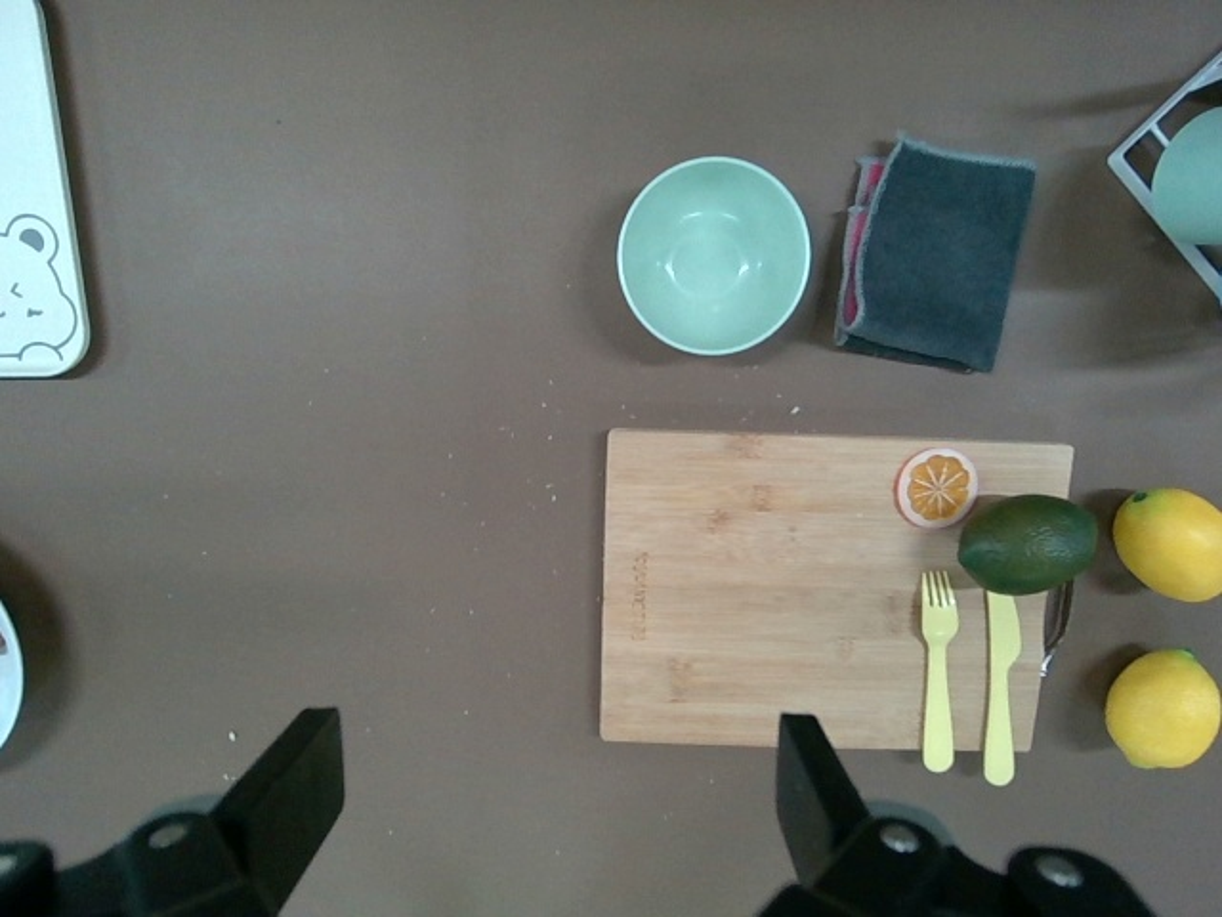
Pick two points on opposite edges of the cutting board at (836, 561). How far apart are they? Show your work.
Real size ≈ 23.1 cm
Endpoints: (831, 740), (840, 438)
Apparent size = √((840 - 831)² + (740 - 438)²) = 302 px
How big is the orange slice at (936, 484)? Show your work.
Real size ≈ 5.7 cm
Endpoints: (936, 447), (936, 528)
Apparent size = 528 - 447 = 81 px
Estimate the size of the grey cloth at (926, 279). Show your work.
Real size ≈ 13.9 cm
Endpoints: (910, 360), (952, 152)
Apparent size = √((952 - 910)² + (360 - 152)²) = 212 px
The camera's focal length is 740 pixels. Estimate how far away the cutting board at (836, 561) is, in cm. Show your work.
Distance = focal length × real size / apparent size = 740 × 23.1 / 302 = 56.6 cm
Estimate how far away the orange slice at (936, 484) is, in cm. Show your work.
Distance = focal length × real size / apparent size = 740 × 5.7 / 81 = 52.1 cm
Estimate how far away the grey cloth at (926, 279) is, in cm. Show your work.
Distance = focal length × real size / apparent size = 740 × 13.9 / 212 = 48.5 cm
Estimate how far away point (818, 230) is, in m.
0.506
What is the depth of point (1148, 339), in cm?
51.4
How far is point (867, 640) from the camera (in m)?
0.543
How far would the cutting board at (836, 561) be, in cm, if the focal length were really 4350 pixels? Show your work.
Distance = focal length × real size / apparent size = 4350 × 23.1 / 302 = 332.7 cm
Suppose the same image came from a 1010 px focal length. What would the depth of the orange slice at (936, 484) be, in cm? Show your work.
Distance = focal length × real size / apparent size = 1010 × 5.7 / 81 = 71.1 cm
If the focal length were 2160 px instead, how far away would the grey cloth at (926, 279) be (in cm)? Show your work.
Distance = focal length × real size / apparent size = 2160 × 13.9 / 212 = 141.6 cm
